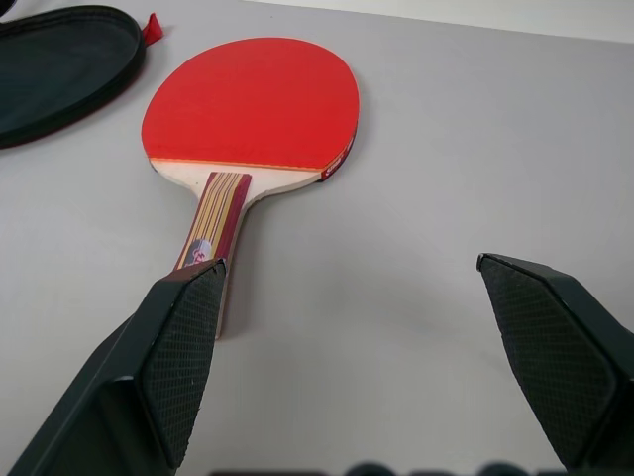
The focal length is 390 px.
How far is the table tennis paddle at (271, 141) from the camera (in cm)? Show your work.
Physical span ≈ 13.3 cm
Edge pixels: (158, 170), (357, 120)
Span in pixels = √((357 − 158)² + (170 − 120)²) = 205 px
Distance = focal length × physical span / span in pixels = 390 × 13.3 / 205 = 25.3 cm
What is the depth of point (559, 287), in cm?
7.5
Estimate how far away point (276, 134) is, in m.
0.259
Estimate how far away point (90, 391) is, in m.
0.056
